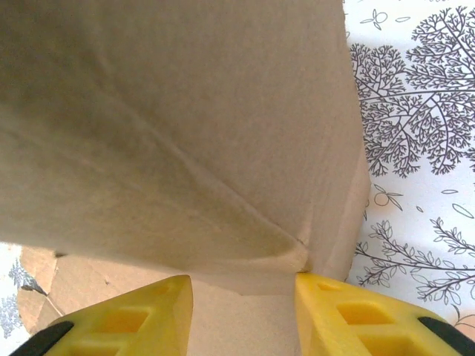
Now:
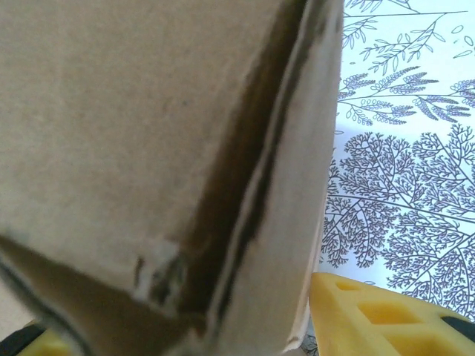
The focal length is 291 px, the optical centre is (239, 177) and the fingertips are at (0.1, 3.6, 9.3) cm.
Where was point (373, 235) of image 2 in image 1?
[454, 133]
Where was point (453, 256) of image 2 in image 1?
out of view
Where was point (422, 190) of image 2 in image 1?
out of view
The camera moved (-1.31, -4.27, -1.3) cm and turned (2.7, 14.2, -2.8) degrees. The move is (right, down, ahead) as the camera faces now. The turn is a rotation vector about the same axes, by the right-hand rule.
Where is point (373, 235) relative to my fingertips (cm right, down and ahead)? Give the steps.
Same point in image 1: (454, 133)
Lens distortion: small
Without the rotation = (454, 133) rotated by (-2.7, -14.2, 2.8) degrees = (359, 159)
Disparity in y = 159 - 235 = -76 px
Pixels from centre = 159 - 177 = -18 px
Depth = (focal length * move down - pixels from centre * move ahead) / disparity = (291 * (-4.27) - (-18) * (-1.3)) / (-76) = (-1242.57 - 23.4) / (-76) = -1265.97 / (-76) = 16.7 cm
Right of the camera = (x - centre x) * depth / focal length = (373 - 239) * 16.7 / 291 = 7.7 cm
Down from the camera = (y - centre y) * depth / focal length = (235 - 177) * 16.7 / 291 = 3.3 cm
From the fingertips = (right, down, depth) - fingertips = (7.7, 3.3, 16.7) - (0.1, 3.6, 9.3) = (7.6, -0.3, 7.4) cm
Would closing now pinch that exact spot? no
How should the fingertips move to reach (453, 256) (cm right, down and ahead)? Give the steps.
Same point in image 1: out of view, so can't triangulate
Depth by eye ~ 15.2 cm
Right of the camera ~ 11.4 cm
Down from the camera ~ 4.2 cm
From the fingertips = (right, down, depth) - fingertips = (11.4, 4.2, 15.2) - (0.1, 3.6, 9.3) = (11.3, 0.6, 5.9) cm
Would closing now pinch that exact spot? no
